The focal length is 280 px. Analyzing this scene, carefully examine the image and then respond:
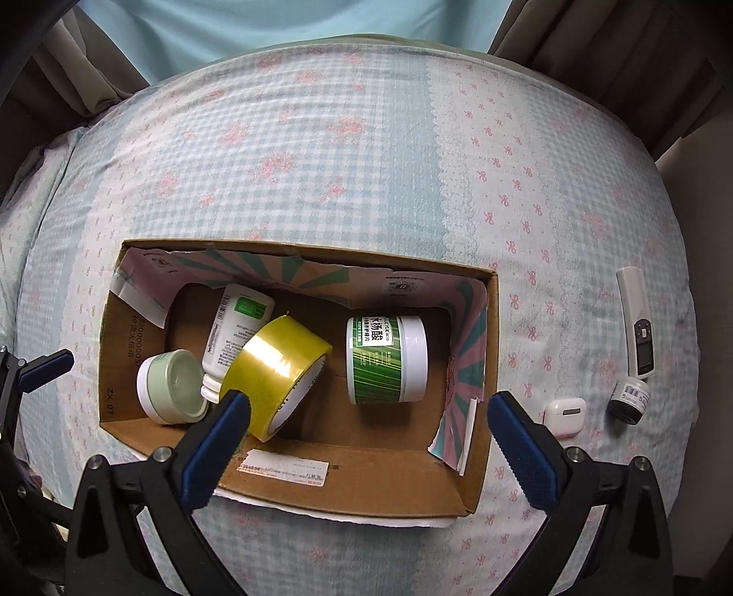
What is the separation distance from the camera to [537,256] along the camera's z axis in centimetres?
27.5

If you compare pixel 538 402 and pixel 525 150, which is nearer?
pixel 538 402

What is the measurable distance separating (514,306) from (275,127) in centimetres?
37.8

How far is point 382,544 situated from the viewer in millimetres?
221

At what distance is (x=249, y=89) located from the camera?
330mm

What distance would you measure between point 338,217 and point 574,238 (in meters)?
0.294

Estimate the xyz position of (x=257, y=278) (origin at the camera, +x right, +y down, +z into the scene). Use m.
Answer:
(-0.097, -0.032, 0.233)

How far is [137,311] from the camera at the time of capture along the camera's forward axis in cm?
20.4

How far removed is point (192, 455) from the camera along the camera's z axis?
68mm

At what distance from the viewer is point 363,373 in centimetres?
19.0

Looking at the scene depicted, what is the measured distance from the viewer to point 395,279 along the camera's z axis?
0.196m

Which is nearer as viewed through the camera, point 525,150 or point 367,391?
point 367,391

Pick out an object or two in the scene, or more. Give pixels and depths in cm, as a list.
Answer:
- white bottle [234,330]: 21.8 cm
- box [298,463]: 19.2 cm
- earbud case [565,411]: 23.5 cm
- bed [367,161]: 29.6 cm
- tape roll [275,367]: 17.3 cm

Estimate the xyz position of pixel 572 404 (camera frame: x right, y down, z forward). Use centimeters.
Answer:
(22.5, 9.9, 23.7)

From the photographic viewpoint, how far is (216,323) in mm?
221

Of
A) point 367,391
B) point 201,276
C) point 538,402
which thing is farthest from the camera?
point 538,402

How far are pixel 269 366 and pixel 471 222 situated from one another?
0.247 meters

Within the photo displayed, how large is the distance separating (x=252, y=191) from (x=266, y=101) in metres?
0.188
